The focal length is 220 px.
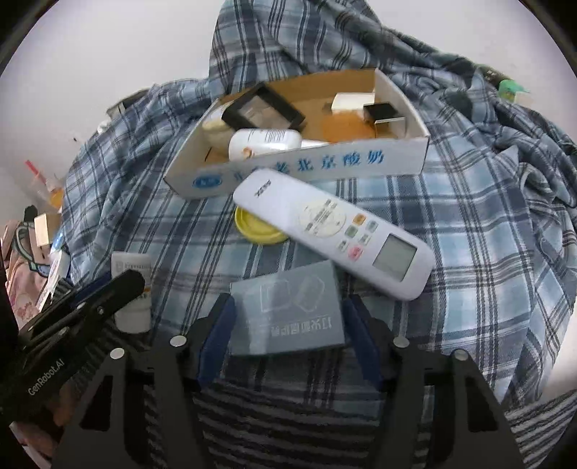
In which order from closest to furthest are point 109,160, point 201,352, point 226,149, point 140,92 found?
1. point 201,352
2. point 226,149
3. point 109,160
4. point 140,92

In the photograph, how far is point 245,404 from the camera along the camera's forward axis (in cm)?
9.3

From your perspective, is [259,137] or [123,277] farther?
[259,137]

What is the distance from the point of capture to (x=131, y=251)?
212 mm

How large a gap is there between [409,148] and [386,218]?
0.188ft

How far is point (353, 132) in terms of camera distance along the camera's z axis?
18.1 cm

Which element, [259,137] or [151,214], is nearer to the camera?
[259,137]

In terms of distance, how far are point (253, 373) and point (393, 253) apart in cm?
10.8

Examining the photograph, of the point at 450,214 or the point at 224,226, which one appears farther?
the point at 224,226

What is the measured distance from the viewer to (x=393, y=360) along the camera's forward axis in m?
0.064

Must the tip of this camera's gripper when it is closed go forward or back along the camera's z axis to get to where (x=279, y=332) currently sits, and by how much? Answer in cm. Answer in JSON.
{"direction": "back", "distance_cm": 2.2}

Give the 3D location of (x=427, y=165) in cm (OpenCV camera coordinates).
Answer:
(12.6, -6.7, 16.3)

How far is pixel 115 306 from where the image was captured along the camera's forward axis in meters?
0.102

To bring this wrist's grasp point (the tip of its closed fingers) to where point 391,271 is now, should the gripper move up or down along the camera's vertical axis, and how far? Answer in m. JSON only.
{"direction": "up", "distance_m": 0.019}

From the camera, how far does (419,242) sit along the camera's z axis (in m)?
0.115

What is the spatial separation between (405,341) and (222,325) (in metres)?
0.079

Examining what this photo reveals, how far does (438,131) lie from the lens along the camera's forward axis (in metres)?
0.171

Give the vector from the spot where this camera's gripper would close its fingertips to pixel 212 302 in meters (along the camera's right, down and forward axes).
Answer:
(-0.055, 0.008, 0.021)

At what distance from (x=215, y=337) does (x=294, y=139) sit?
0.150 meters

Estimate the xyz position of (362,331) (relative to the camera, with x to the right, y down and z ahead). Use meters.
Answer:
(0.031, 0.038, 0.083)

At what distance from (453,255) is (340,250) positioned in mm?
81

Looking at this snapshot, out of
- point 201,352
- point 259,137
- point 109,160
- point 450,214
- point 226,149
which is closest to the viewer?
point 201,352

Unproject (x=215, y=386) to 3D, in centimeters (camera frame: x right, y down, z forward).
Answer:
(-4.1, 8.2, 10.1)

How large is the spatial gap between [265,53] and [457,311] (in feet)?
1.196

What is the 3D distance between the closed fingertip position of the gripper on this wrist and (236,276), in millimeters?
48

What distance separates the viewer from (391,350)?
67 millimetres

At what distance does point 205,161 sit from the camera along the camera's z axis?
0.254m
